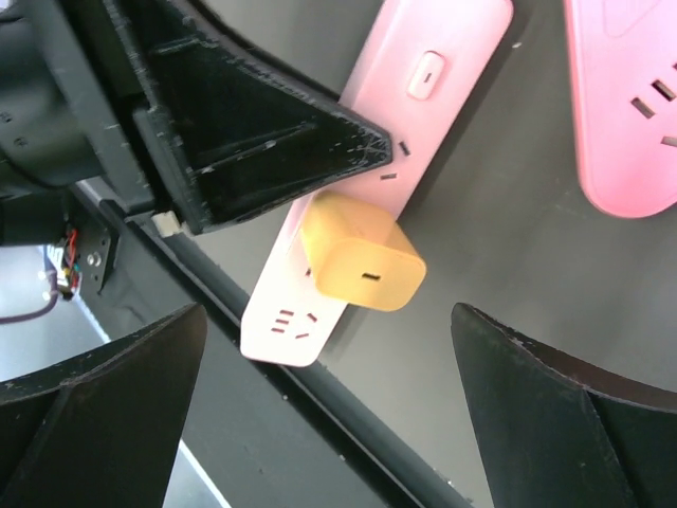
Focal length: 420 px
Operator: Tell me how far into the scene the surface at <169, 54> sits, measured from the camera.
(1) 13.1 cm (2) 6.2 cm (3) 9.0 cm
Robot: 1
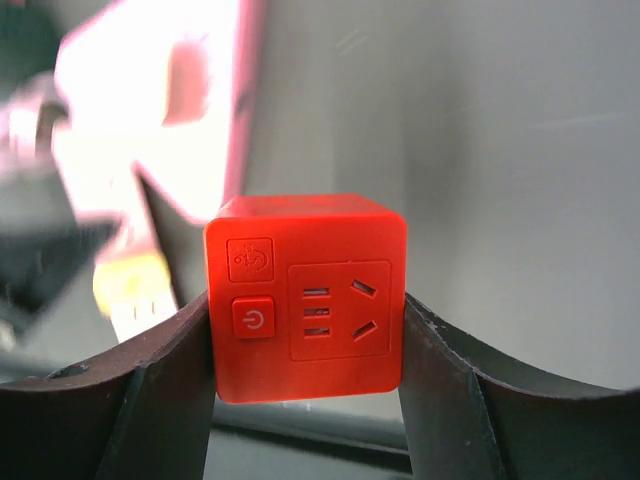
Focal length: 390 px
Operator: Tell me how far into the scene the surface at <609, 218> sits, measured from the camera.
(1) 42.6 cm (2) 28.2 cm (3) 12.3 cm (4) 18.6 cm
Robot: 4
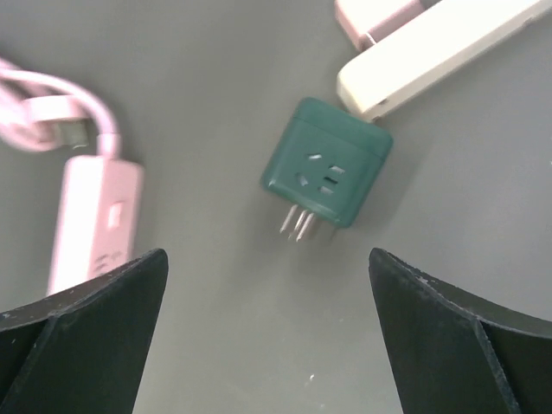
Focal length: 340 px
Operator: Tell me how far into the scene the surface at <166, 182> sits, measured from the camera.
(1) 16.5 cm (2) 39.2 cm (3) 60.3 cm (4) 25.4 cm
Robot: 4
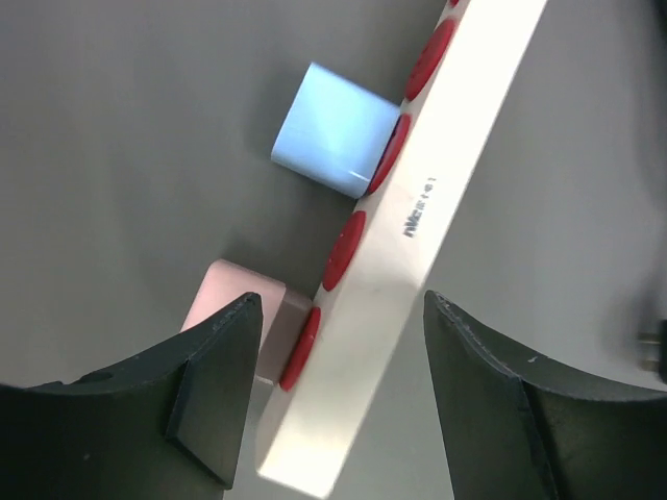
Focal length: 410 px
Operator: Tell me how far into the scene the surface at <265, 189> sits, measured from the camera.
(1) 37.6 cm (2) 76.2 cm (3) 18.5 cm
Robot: 3
